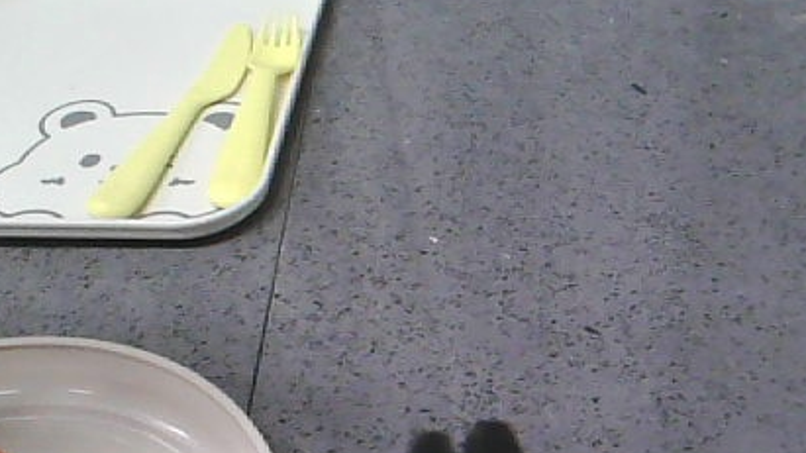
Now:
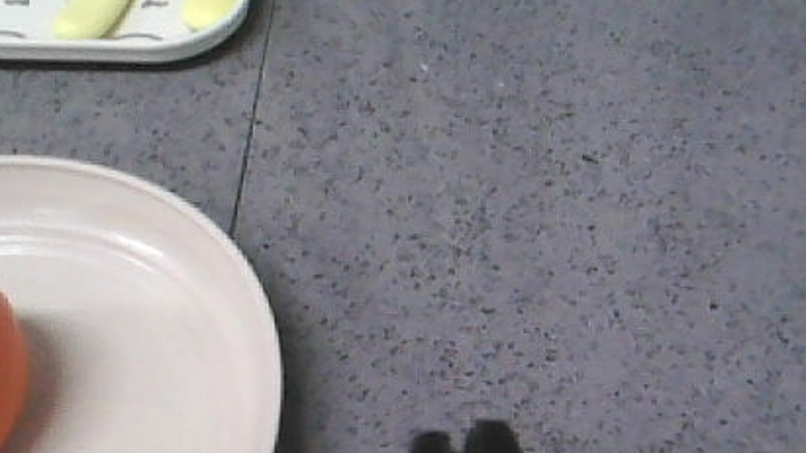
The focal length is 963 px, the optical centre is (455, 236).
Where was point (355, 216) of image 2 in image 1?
[368, 389]
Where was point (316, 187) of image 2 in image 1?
[331, 360]
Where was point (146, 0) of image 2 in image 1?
[174, 179]
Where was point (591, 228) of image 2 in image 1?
[595, 400]
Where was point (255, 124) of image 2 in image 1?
[274, 297]
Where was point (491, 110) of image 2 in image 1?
[497, 282]
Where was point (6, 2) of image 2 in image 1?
[43, 182]
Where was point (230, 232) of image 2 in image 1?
[247, 407]
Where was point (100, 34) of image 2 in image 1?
[131, 212]
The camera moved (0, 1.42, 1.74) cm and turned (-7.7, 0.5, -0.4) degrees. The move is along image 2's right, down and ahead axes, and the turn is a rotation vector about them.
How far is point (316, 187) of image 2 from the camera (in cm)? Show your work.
Match in image 1: (331, 360)
Lens distortion: small
Corrected for the turn = (331, 360) rotated by (7.7, -0.5, 0.4) degrees = (323, 229)
Parallax in y = 229 - 187 = 42 px
Pixels from centre = 229 - 236 = -7 px
Depth = (focal length · move down - pixels from centre · move ahead) / parallax = (963 · 1.42 - (-7) · 1.74) / 42 = (1367.46 - (-12.18)) / 42 = 1379.64 / 42 = 32.8 cm
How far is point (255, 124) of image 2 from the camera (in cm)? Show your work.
Match in image 1: (274, 297)
Lens distortion: small
Corrected for the turn = (274, 297) rotated by (7.7, -0.5, 0.4) degrees = (265, 166)
Parallax in y = 166 - 124 = 42 px
Pixels from centre = 166 - 236 = -70 px
Depth = (focal length · move down - pixels from centre · move ahead) / parallax = (963 · 1.42 - (-70) · 1.74) / 42 = (1367.46 - (-121.8)) / 42 = 1489.26 / 42 = 35.5 cm
